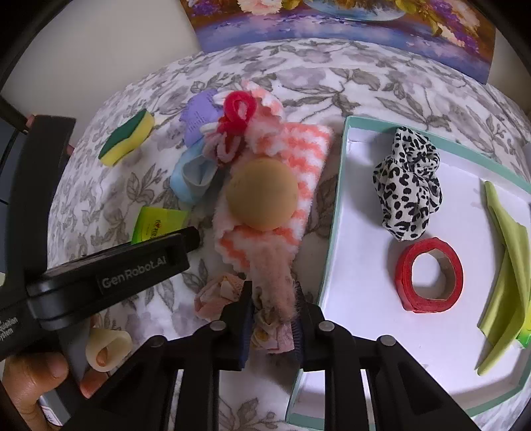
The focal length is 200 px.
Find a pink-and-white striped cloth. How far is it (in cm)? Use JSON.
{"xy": [289, 156], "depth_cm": 14.5}
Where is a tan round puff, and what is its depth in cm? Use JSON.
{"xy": [262, 194], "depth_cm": 13.1}
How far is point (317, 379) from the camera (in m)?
0.120
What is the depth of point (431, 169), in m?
0.114
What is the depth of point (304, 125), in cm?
15.7
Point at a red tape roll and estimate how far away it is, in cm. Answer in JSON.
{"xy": [428, 275], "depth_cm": 11.7}
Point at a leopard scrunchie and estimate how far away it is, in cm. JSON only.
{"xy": [408, 186], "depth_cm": 9.2}
